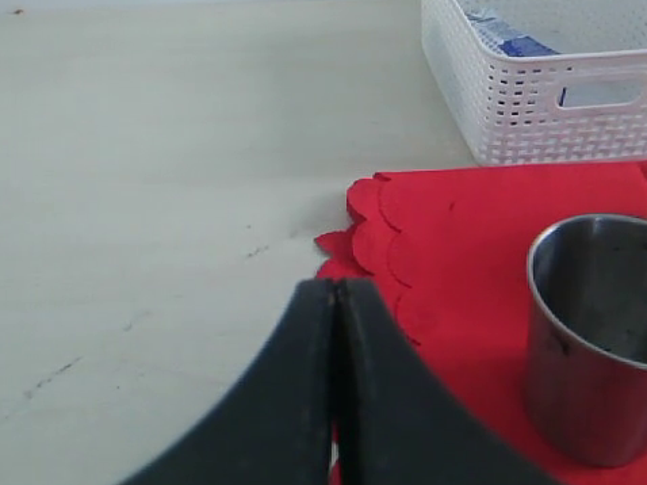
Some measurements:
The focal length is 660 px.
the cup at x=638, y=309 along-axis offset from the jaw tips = 6in
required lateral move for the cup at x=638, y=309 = Right
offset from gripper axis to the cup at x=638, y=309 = Right: 5in / down: 4in
